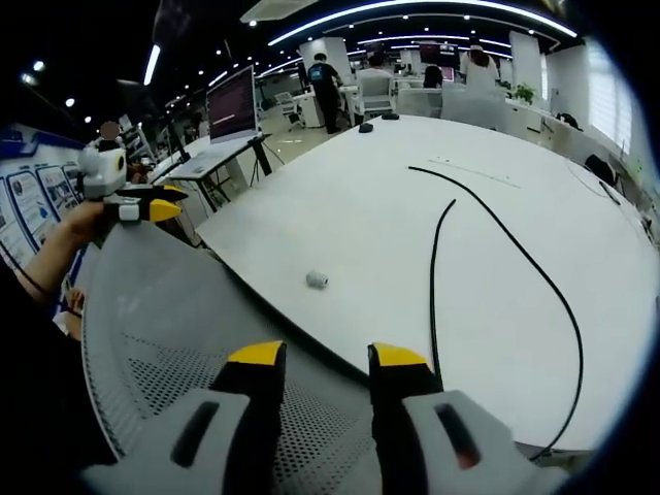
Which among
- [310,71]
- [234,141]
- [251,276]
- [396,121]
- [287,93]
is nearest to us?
[251,276]

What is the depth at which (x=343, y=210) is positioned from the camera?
44.9 centimetres

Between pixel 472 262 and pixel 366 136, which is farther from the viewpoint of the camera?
pixel 366 136

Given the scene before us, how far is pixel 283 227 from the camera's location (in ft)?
1.492

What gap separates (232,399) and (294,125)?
204.69 inches

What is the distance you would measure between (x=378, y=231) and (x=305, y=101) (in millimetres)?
4359

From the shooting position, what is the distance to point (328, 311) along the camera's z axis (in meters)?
0.292

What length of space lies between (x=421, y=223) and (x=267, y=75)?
5.952 m

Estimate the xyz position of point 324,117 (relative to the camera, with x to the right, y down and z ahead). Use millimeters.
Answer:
(-120, -2435, 3456)

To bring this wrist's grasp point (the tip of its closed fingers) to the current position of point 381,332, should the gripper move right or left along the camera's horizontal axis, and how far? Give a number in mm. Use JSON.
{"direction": "right", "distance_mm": 59}

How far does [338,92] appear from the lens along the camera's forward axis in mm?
3118

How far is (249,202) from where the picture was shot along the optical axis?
575 mm

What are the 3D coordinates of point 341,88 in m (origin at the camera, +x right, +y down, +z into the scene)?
(0.190, -2.819, 3.027)

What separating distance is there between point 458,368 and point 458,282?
128mm

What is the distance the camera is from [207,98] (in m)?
0.642

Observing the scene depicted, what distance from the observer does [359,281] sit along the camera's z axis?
31.9 centimetres

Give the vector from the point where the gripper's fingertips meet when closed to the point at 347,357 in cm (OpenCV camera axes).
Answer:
(1.5, 6.8, 11.6)

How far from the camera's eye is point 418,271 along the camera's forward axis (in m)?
0.307

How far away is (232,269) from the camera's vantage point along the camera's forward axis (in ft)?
1.296

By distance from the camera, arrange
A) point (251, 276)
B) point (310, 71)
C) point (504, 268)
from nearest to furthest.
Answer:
point (504, 268) < point (251, 276) < point (310, 71)

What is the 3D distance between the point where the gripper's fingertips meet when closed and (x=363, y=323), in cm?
15.3

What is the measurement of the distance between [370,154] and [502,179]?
1.367 ft

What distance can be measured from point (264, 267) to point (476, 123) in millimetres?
1404

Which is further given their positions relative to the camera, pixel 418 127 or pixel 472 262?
pixel 418 127

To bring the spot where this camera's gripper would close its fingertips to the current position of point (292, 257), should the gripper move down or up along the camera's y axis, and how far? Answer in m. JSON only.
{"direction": "up", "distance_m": 0.049}

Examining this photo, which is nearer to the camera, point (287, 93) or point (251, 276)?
point (251, 276)

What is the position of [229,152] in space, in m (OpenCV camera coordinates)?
(-0.298, -0.289, 0.545)
